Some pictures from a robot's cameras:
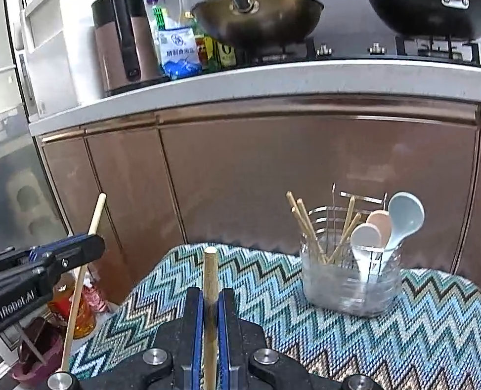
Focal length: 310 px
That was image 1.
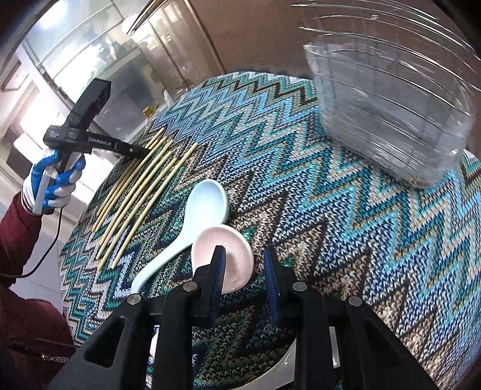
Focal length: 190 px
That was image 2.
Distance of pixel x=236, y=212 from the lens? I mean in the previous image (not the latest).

0.595m

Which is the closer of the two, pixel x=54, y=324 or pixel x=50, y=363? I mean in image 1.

Pixel x=50, y=363

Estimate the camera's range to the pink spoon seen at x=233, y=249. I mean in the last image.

0.128m

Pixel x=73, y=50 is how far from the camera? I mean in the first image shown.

0.620m

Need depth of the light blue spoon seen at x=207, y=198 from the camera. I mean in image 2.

0.154m

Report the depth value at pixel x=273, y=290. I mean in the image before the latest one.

0.487m

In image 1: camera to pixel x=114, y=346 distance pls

0.404m

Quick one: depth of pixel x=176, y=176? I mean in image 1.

0.626m

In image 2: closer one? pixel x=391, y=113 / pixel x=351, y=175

Pixel x=391, y=113

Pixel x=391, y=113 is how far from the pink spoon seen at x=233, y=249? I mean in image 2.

0.150m

